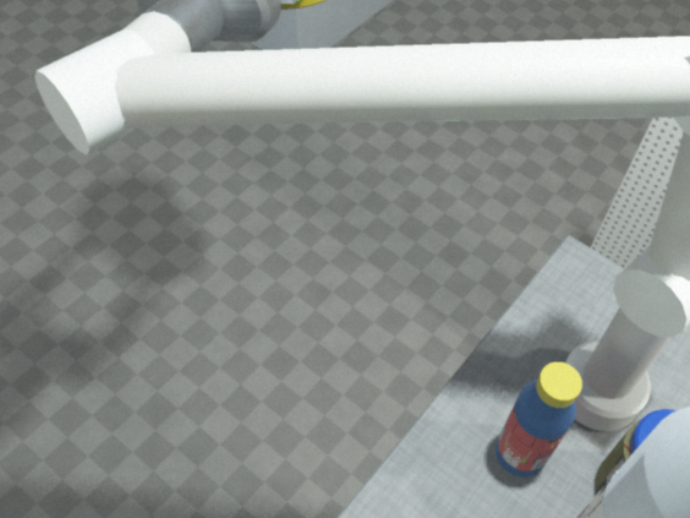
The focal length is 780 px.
**Question:** How far away from the viewer does the bottle at (538, 420) sit? Answer in a sentence.
**Answer:** That's 577 millimeters.

**Question:** In the actual world, the point at (525, 393) is how far from the bottle at (538, 420)? Tell me briefly.
**Answer:** Close to 22 millimeters.

**Question:** Depth reading at the point at (545, 416)? Tell me briefly.
**Answer:** Depth: 573 millimeters.

**Question:** Next: the point at (677, 88) or the point at (525, 393), which is closer to the camera? Answer in a sentence.
**Answer:** That's the point at (677, 88).

**Question:** From where the camera sits, does the point at (523, 63) lie nearer than the point at (510, 421)? (yes/no)
**Answer:** Yes.

**Question:** Distance between the point at (545, 416) and the point at (510, 421) please
Tell me briefly.
**Answer:** ~49 millimeters

**Question:** Does the point at (656, 53) sit beyond the 900 millimeters mark from the camera? (yes/no)
**Answer:** No.

**Question:** From where this photo was taken, how far away is the point at (597, 48)? Tell me briefly.
**Answer:** 423 millimeters from the camera.

